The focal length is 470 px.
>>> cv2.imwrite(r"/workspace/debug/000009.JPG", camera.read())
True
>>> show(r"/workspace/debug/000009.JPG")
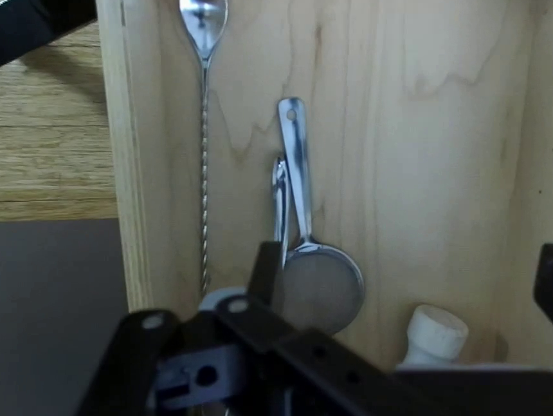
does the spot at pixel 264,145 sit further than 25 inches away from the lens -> no
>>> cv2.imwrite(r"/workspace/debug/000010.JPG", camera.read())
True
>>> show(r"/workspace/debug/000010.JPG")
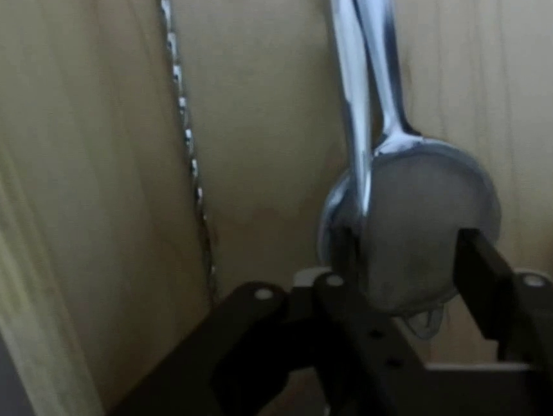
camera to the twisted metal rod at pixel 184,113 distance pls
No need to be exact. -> 6 inches
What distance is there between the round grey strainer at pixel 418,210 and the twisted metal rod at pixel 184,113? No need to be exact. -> 4 inches
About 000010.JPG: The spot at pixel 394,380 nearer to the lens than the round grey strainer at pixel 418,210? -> yes
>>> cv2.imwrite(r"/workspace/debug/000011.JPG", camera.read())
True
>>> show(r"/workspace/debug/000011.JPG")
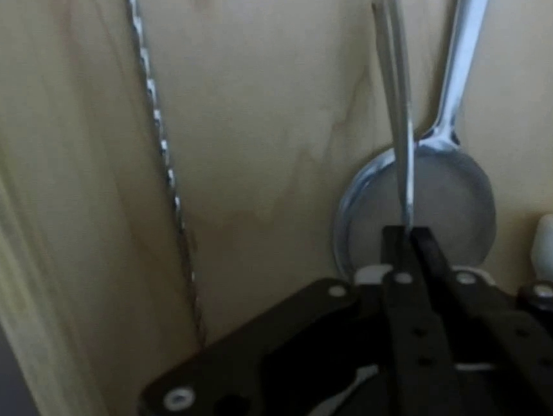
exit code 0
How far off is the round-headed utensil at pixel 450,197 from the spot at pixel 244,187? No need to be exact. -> 3 inches
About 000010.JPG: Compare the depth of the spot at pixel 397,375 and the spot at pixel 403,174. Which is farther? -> the spot at pixel 403,174
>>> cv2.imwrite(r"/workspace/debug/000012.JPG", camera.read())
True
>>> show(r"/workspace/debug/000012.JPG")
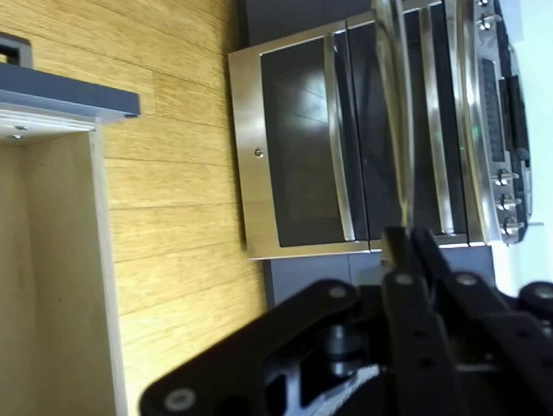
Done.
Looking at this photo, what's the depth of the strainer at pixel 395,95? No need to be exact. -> 7 inches
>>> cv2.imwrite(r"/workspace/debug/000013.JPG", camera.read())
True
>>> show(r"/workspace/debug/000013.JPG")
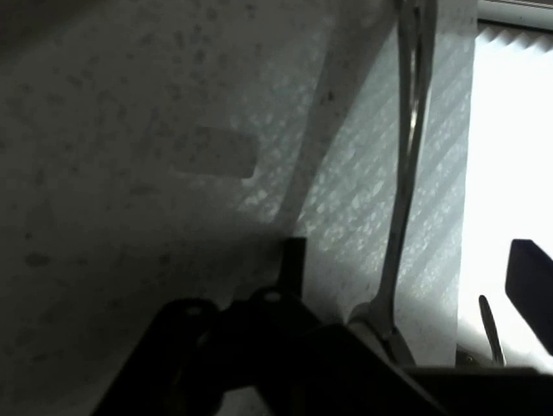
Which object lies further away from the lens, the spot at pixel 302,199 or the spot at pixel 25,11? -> the spot at pixel 302,199
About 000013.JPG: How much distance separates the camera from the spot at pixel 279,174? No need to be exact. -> 6 inches
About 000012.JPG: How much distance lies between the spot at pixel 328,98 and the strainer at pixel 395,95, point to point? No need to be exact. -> 59 inches
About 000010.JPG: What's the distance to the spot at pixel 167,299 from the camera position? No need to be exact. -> 7 inches
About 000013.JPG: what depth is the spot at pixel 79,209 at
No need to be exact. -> 4 inches
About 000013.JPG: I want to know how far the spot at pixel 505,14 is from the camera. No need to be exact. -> 44 inches
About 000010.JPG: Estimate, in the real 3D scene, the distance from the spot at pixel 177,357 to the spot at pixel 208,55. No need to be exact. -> 4 inches
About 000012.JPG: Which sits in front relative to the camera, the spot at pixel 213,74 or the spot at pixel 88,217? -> the spot at pixel 88,217
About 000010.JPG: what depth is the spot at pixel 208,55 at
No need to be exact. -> 6 inches
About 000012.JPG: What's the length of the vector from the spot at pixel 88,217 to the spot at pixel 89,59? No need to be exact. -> 34 inches
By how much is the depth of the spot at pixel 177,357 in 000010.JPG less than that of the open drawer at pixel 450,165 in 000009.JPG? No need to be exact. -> 9 inches
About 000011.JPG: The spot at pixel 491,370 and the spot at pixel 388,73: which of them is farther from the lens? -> the spot at pixel 388,73
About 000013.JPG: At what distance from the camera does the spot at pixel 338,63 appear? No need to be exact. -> 6 inches
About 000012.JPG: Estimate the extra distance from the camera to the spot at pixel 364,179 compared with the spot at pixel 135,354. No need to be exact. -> 11 inches
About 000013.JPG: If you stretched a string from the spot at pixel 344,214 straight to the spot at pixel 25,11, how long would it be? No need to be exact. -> 5 inches
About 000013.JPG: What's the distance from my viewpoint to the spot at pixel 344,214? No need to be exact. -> 7 inches
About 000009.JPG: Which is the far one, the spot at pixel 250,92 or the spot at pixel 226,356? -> the spot at pixel 250,92
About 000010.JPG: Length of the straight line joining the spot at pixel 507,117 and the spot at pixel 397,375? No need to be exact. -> 5 inches
